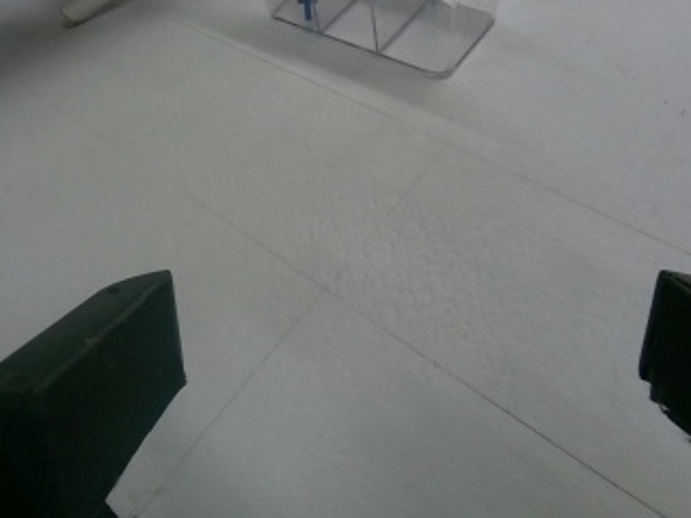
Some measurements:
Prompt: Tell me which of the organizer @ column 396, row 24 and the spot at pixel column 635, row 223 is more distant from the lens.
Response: It would be the organizer @ column 396, row 24.

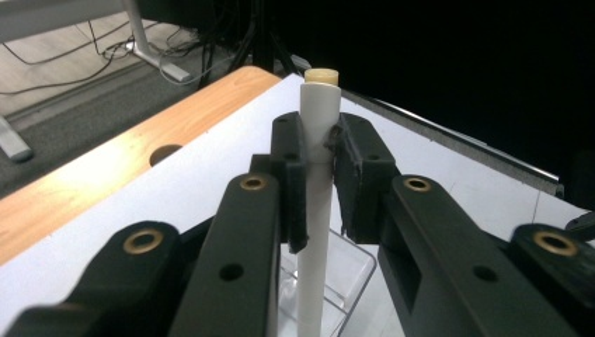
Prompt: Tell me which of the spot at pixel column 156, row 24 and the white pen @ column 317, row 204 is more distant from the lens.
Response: It would be the spot at pixel column 156, row 24.

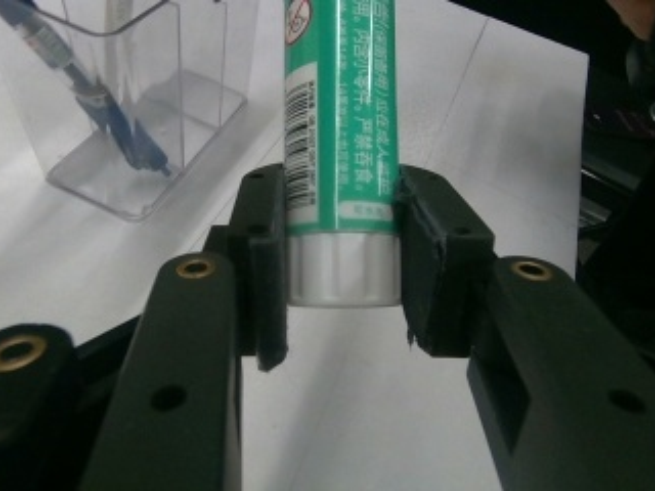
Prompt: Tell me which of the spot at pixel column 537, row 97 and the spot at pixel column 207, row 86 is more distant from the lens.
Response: It would be the spot at pixel column 537, row 97.

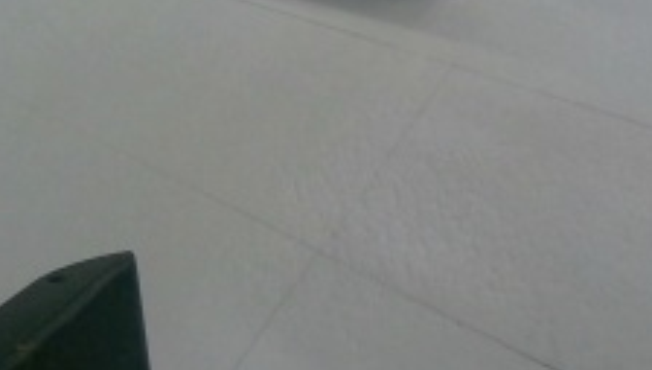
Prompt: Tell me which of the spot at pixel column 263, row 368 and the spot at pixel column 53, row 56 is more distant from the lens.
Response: It would be the spot at pixel column 53, row 56.

